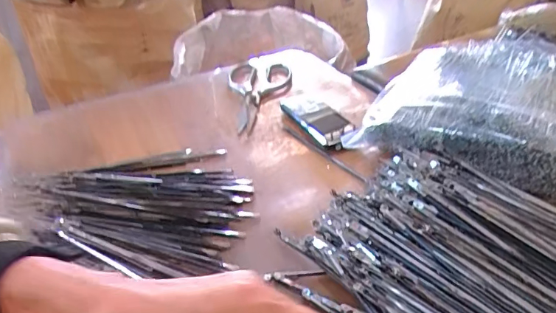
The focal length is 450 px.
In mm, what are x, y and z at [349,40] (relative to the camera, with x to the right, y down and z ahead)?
(336, -539, 2091)

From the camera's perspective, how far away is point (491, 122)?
0.430 metres

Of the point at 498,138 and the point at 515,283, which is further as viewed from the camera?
the point at 498,138

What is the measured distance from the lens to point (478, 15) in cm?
155.1

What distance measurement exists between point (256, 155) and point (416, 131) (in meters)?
0.181

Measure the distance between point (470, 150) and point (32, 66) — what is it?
40.94 inches

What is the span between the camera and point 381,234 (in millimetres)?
352

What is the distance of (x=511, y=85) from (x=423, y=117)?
11.0 cm

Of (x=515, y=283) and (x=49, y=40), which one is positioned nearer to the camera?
(x=515, y=283)

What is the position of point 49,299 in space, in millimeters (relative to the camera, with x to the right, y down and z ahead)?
(-102, 64, 200)

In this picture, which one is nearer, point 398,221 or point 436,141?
point 398,221

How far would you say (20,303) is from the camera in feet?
0.658

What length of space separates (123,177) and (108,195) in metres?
0.033

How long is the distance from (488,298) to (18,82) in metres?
0.953

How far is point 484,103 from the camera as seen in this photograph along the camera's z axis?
17.51 inches

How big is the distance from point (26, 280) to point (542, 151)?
41.6 cm

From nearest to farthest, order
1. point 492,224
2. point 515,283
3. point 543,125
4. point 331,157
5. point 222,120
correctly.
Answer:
point 515,283, point 492,224, point 543,125, point 331,157, point 222,120

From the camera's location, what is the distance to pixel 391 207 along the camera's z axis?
14.35 inches

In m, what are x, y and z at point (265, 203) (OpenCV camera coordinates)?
(-0.013, 0.049, 0.464)

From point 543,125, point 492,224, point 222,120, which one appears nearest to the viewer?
point 492,224

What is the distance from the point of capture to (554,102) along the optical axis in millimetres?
449

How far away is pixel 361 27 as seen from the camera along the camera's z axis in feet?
7.158

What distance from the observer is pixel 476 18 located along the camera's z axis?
61.18 inches
